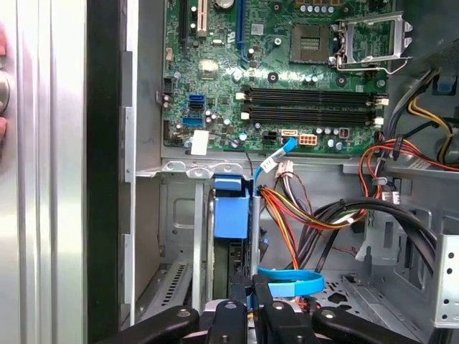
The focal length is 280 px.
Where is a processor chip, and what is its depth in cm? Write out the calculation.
Pixel: (310, 48)
Endpoints: (309, 62), (311, 25)
Apparent size = √((311 − 309)² + (62 − 25)²) = 37 px
Actual size ≈ 4.0 cm
Distance from the camera = focal length × actual size / apparent size = 280 × 4.0 / 37 = 30.3 cm
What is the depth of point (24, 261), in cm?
34.9
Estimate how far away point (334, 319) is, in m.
0.10
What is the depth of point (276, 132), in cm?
30.9
